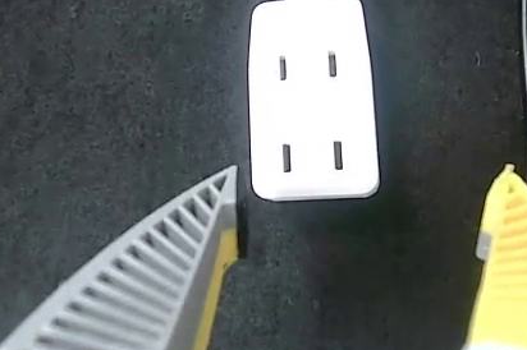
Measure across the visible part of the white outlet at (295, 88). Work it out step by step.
True size ≈ 2.8 cm
Endpoints: (250, 91), (372, 85)
Apparent size = √((372 − 250)² + (91 − 85)²) = 122 px
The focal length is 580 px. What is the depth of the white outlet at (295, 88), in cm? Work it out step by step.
Distance = focal length × true size / apparent size = 580 × 2.8 / 122 = 13.3 cm
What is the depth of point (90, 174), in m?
0.16
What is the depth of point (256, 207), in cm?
15.1
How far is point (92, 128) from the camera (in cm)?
16.0
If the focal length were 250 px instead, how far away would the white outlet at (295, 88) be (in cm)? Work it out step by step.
Distance = focal length × true size / apparent size = 250 × 2.8 / 122 = 5.7 cm
